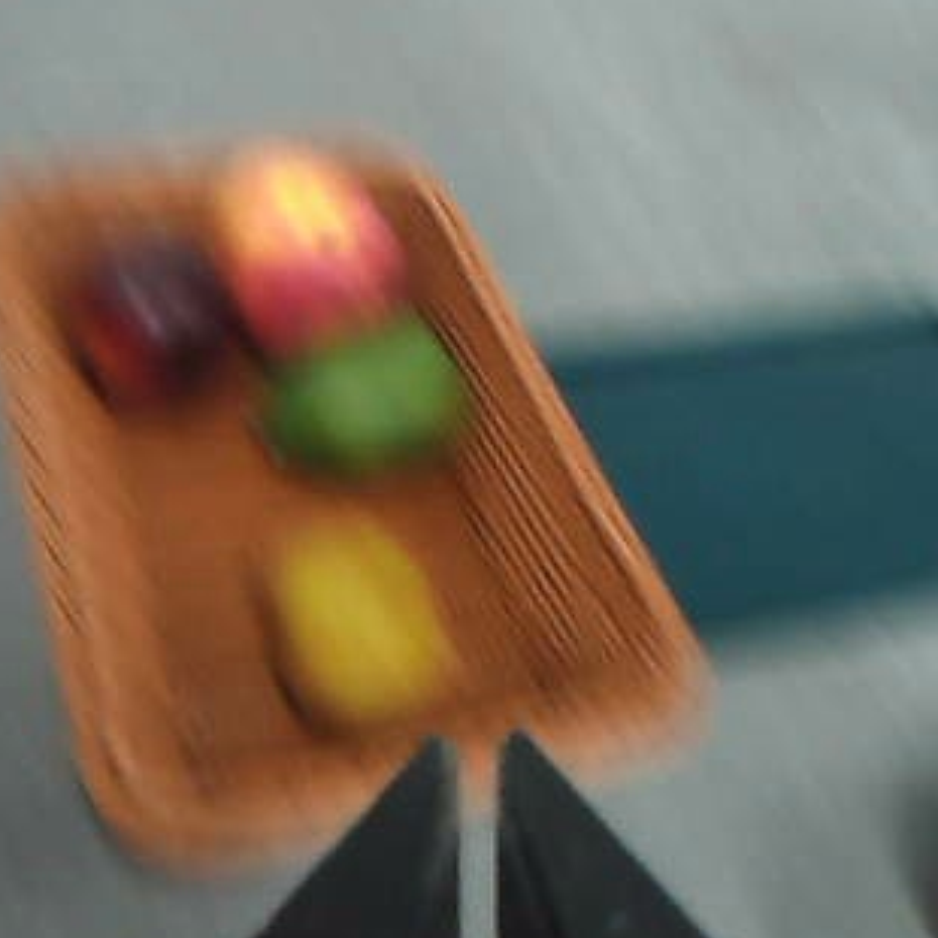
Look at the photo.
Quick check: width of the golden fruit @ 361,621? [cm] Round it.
5 cm.

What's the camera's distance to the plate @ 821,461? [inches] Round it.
24 in.

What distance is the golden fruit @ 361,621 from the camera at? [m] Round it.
0.44 m.

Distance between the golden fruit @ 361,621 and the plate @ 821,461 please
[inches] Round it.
10 in.

